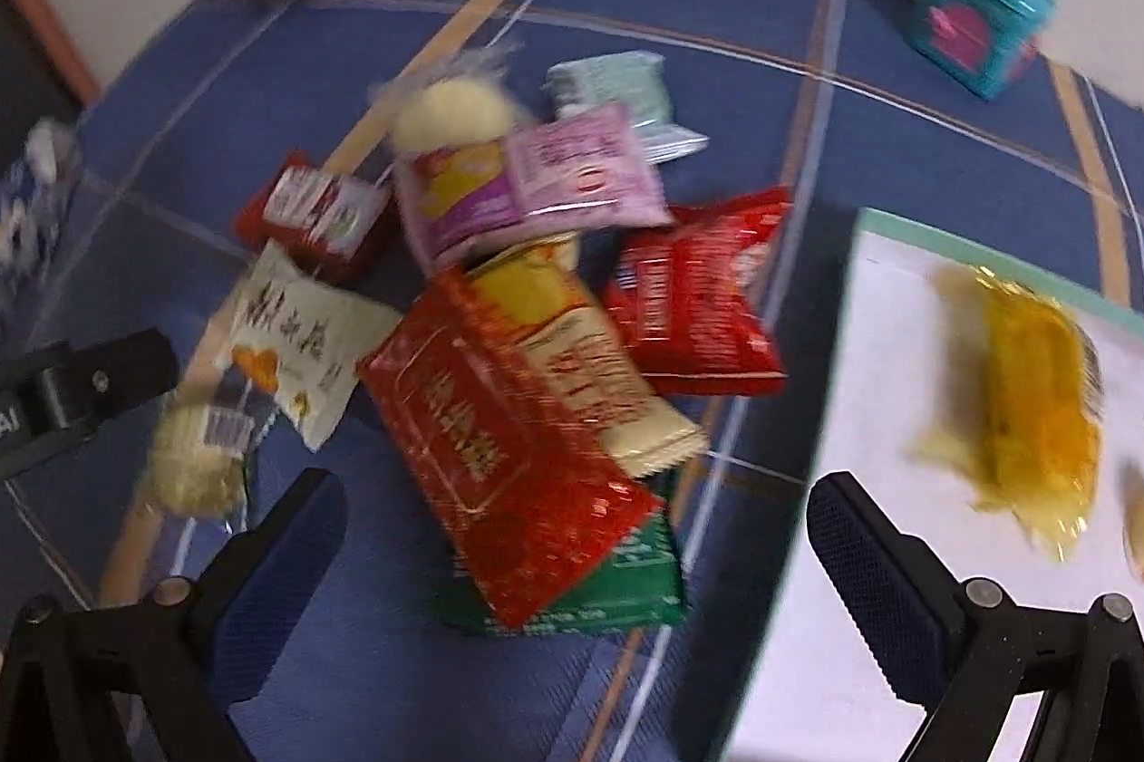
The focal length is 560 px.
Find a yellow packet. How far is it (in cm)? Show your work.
Position in the image: (564, 335)
Endpoints: (500, 254), (672, 465)
Apparent size = sqrt((672 - 500)^2 + (465 - 254)^2) = 272 px
True size: about 9.7 cm
Distance from the camera = focal length * true size / apparent size = 560 * 9.7 / 272 = 20.0 cm
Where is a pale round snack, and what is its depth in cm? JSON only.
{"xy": [459, 110], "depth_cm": 23.6}
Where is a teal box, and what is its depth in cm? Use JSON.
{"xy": [982, 12], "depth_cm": 22.6}
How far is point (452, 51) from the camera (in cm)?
31.6
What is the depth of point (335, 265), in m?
0.23
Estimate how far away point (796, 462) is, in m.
0.19
